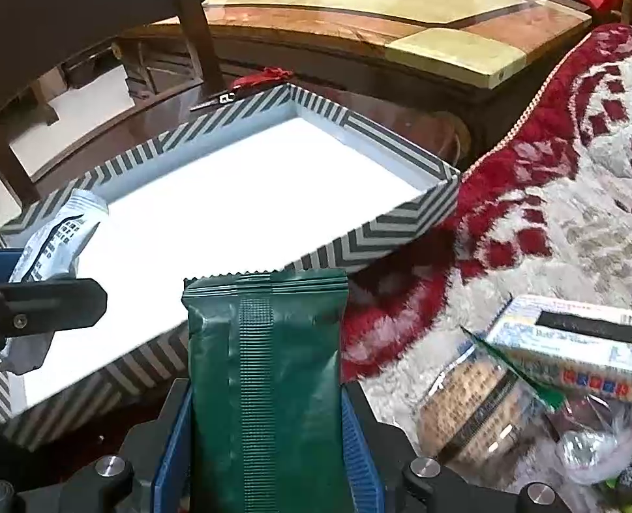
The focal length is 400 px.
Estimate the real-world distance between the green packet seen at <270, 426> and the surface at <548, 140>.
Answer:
As the crow flies, the green packet seen at <270, 426> to the surface at <548, 140> is 41.5 cm.
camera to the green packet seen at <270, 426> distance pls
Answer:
The estimated depth of the green packet seen at <270, 426> from the camera is 10.1 cm.
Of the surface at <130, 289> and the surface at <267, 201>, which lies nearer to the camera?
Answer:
Measured from the camera, the closer of the surface at <130, 289> and the surface at <267, 201> is the surface at <130, 289>.
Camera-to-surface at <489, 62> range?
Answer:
The camera is separated from the surface at <489, 62> by 46.6 cm.
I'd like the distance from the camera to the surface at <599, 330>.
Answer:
From the viewpoint of this photo, the surface at <599, 330> is 16.3 cm away.
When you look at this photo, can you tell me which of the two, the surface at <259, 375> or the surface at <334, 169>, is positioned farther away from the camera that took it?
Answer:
In this photo, of the surface at <259, 375> and the surface at <334, 169>, the more distant one is the surface at <334, 169>.
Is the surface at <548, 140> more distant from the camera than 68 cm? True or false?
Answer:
false
